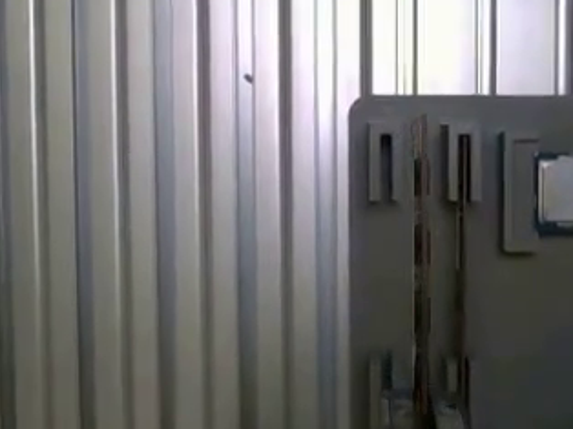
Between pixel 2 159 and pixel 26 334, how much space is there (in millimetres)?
87

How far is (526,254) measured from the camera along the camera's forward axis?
0.340m

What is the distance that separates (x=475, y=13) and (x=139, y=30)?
164mm

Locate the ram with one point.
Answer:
[418, 292]

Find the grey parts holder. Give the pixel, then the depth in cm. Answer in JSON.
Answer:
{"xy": [552, 327], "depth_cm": 34.2}

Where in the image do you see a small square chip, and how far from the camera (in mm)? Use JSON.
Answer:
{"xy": [570, 187], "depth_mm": 325}

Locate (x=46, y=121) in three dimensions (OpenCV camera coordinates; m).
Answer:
(-0.116, -0.046, 0.365)

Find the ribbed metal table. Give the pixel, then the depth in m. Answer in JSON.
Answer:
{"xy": [152, 201], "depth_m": 0.363}

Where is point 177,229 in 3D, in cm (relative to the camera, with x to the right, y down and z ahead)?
(-5.2, 0.7, 36.3)

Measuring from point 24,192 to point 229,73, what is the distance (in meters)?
0.115

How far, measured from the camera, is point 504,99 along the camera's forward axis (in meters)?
0.336

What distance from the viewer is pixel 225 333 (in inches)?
14.37

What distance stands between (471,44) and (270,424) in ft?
0.697

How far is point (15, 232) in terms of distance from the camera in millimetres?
370

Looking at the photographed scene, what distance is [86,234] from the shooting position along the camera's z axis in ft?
1.207

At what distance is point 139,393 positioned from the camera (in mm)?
371

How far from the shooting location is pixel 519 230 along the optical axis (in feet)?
1.083

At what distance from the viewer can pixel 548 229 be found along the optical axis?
0.329m

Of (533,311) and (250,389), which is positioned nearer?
(533,311)
